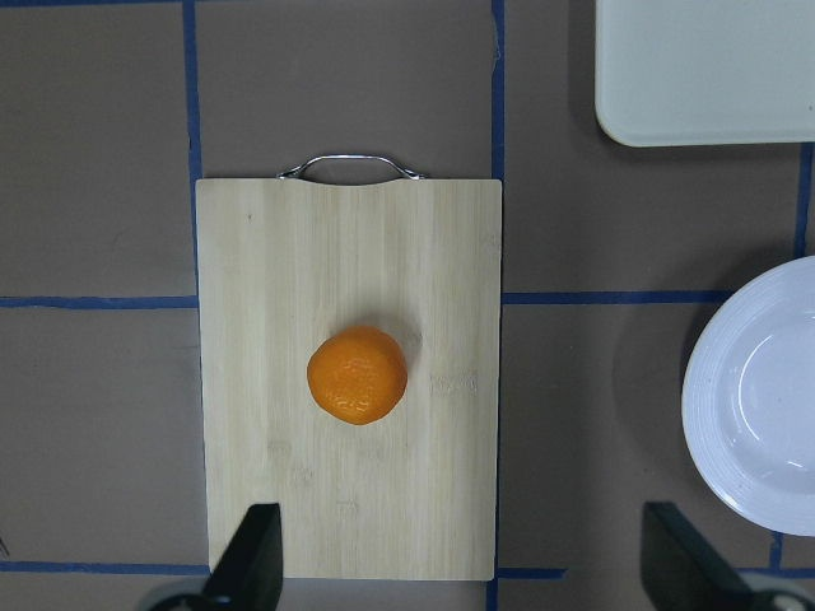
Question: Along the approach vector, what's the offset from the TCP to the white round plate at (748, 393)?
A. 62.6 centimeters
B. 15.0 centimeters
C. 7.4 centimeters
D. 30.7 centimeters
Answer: D. 30.7 centimeters

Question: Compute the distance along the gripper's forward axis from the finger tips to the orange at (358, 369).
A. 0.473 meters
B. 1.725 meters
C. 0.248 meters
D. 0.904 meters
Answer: C. 0.248 meters

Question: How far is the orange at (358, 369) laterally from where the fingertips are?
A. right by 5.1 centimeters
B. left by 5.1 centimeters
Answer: B. left by 5.1 centimeters

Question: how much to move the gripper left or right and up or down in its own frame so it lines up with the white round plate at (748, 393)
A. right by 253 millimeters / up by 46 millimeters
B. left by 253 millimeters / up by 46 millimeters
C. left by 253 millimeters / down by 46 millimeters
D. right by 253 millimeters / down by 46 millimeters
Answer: D. right by 253 millimeters / down by 46 millimeters

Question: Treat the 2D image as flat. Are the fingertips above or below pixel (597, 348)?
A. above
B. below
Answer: B. below

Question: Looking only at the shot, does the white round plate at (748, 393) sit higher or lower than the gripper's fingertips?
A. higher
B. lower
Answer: A. higher

